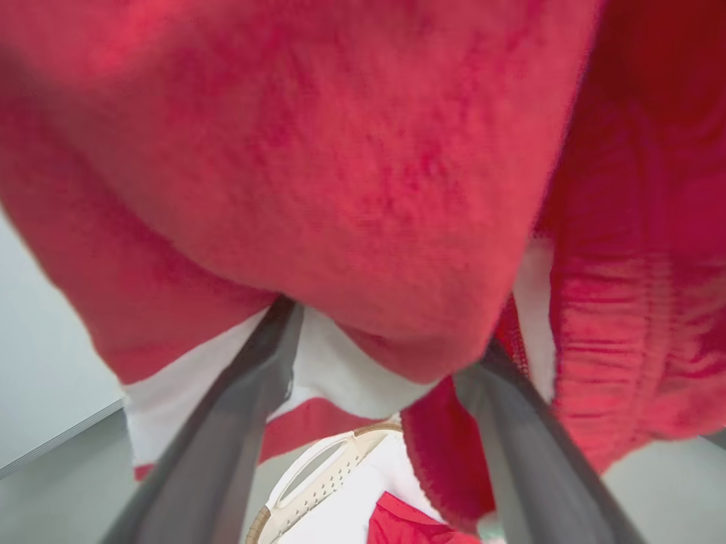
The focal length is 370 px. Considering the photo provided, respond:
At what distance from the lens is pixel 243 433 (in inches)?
2.68

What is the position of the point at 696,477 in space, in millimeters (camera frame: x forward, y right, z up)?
(520, 485, -300)

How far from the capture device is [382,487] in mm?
435

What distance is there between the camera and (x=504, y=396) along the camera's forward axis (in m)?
0.073

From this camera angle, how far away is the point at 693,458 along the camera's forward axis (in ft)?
1.785

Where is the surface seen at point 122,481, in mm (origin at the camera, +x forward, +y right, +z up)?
(511, -342, -300)

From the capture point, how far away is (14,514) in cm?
47.4

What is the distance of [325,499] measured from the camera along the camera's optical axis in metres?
0.429

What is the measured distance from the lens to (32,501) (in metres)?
0.488

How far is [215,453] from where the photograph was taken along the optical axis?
63mm

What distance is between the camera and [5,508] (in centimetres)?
48.0

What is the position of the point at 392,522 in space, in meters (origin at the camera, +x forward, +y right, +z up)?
(0.407, 0.033, -0.279)
